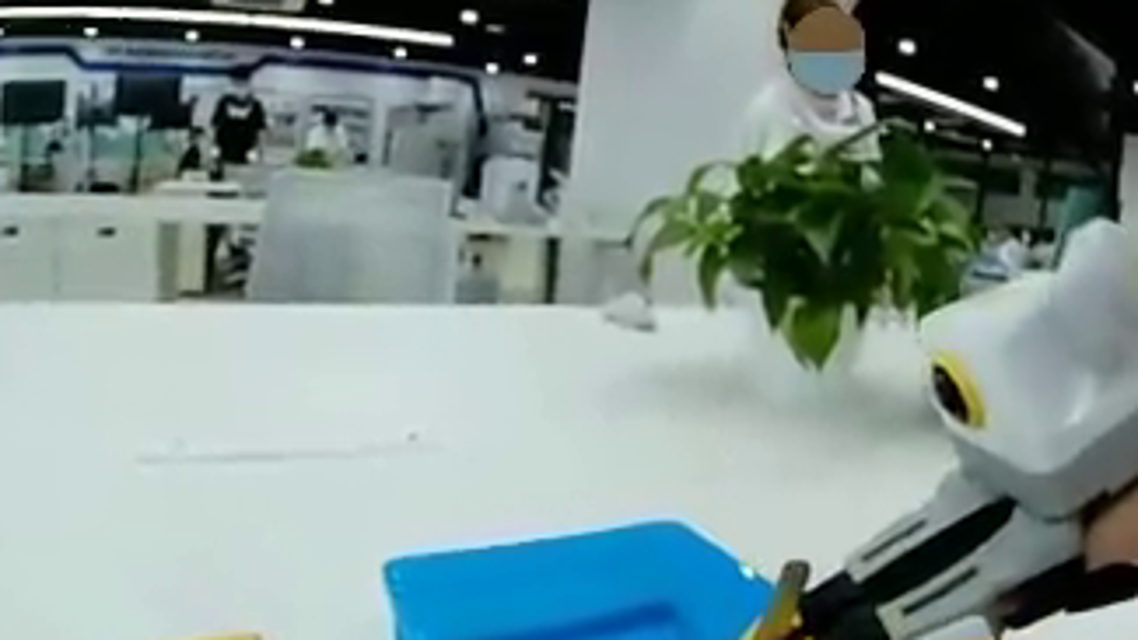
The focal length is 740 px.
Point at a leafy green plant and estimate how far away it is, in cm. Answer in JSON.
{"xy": [845, 232], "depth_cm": 74.3}
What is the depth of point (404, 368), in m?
0.82
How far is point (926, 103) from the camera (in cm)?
470.7
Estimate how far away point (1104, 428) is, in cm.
17.5
